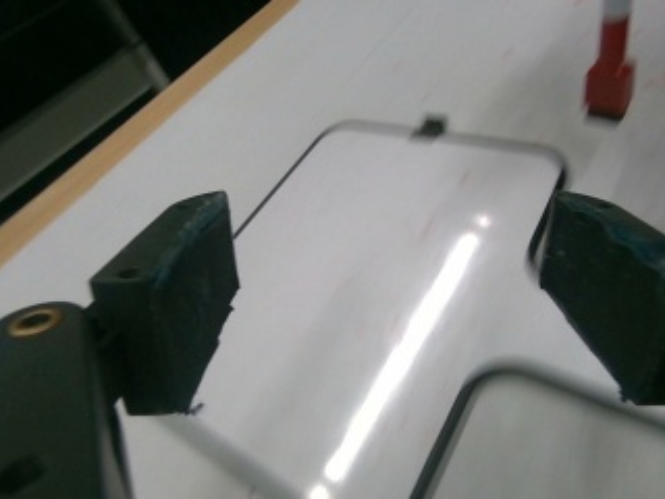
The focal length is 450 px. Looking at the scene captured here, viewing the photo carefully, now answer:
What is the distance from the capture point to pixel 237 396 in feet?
0.659

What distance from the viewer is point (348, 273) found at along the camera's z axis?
0.224 meters

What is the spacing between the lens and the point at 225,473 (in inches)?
7.19

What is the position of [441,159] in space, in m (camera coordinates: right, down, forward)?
(0.063, -0.052, 0.254)

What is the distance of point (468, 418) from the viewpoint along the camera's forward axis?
0.541 ft

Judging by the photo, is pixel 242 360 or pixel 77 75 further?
pixel 77 75

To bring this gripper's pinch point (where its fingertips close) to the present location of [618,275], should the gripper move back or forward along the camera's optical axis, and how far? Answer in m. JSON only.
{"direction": "back", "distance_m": 0.026}

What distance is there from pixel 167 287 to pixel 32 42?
1.714m

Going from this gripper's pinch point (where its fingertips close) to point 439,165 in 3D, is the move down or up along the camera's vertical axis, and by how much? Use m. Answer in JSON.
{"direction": "up", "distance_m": 0.043}

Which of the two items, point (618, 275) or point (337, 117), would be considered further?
point (337, 117)

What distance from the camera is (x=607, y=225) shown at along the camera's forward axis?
8.5 centimetres

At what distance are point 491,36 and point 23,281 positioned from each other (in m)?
0.374

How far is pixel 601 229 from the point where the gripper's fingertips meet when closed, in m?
0.046

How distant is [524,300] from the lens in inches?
7.20

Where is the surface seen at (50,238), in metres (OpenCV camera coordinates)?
(-0.204, -0.008, 0.343)

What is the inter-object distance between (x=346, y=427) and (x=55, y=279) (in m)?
0.235

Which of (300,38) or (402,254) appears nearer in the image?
(402,254)

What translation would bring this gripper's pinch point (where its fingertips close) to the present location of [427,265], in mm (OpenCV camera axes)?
(32, 12, 104)

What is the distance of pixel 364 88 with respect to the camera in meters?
0.339

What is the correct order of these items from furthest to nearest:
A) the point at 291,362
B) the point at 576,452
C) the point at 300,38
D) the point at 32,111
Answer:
the point at 32,111, the point at 300,38, the point at 291,362, the point at 576,452

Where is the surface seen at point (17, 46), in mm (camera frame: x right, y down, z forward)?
(-926, -599, 1397)

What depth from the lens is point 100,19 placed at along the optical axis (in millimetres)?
1506

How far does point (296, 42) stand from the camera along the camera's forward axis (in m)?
0.430

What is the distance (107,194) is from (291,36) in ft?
0.750

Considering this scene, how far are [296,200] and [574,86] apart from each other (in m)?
0.184

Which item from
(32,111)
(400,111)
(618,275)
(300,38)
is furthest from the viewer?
(32,111)

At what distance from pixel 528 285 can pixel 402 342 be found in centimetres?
5.9
